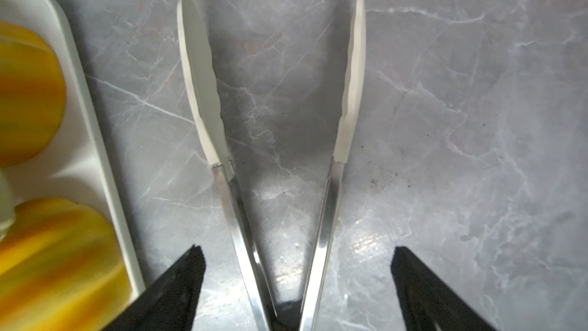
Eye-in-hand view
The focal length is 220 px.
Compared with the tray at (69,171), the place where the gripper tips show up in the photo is lower.
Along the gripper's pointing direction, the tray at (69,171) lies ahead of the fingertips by 6 centimeters.
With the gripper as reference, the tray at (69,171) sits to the left.
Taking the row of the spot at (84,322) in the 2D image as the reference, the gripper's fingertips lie above it.
